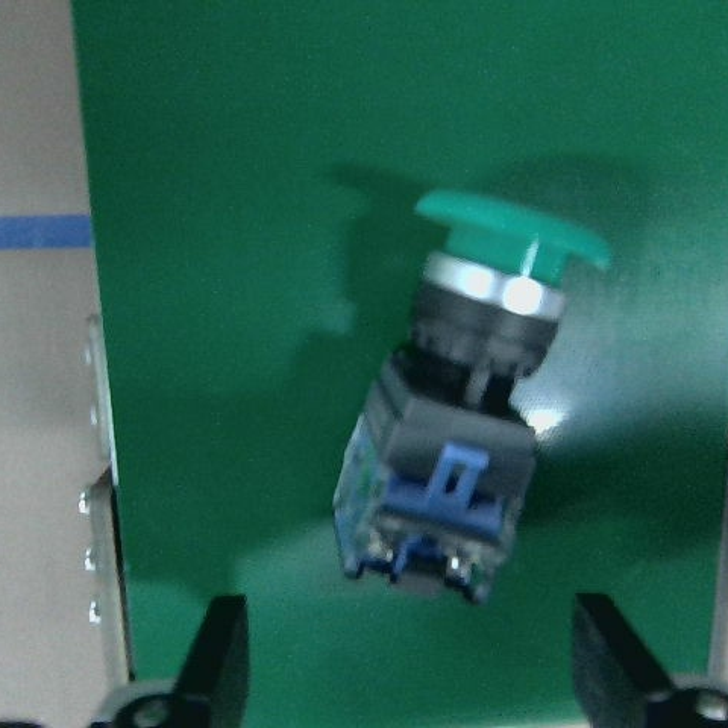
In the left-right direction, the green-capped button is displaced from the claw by 16 mm right.
